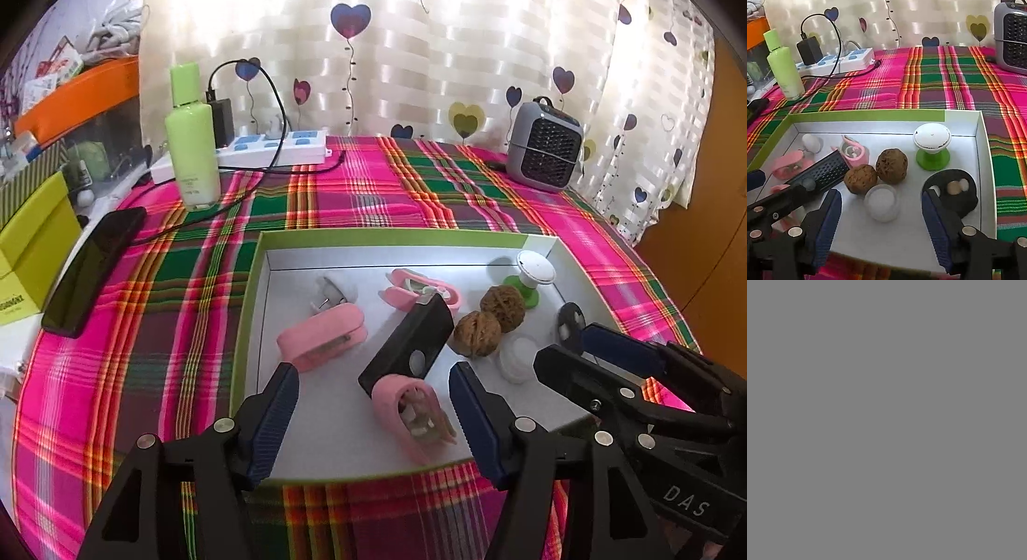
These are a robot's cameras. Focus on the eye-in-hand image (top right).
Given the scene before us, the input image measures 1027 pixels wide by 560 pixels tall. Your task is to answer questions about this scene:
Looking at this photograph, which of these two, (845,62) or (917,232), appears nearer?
(917,232)

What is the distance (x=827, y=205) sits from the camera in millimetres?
95

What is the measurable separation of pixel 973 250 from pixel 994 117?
197 millimetres

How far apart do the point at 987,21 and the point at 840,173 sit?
490 millimetres

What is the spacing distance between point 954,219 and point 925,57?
376 millimetres

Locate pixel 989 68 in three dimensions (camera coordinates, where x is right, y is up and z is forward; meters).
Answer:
(0.195, 0.137, 0.313)

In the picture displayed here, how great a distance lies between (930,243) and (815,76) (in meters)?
0.387

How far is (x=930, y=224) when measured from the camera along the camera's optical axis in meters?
0.096

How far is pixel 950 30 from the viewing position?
42.9 cm

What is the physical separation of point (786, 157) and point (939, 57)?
1.147 feet

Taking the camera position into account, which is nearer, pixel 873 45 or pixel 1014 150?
pixel 1014 150

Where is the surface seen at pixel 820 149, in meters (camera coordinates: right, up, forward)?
(-0.080, -0.011, 0.223)

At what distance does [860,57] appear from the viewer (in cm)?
38.1

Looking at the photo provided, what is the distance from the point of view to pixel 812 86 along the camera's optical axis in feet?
1.272

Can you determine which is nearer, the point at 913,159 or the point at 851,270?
the point at 851,270

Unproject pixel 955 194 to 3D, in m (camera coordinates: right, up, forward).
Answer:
(0.052, -0.040, 0.134)

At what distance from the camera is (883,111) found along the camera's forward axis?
20.2cm

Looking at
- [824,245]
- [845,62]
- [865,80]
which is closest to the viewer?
[824,245]

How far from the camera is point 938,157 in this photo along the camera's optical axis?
174 mm

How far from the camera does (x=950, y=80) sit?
29.6cm

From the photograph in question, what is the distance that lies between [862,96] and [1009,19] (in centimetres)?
28.7

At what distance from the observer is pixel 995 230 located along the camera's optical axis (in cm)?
9.5

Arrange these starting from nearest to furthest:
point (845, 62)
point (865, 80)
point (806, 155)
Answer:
1. point (806, 155)
2. point (865, 80)
3. point (845, 62)
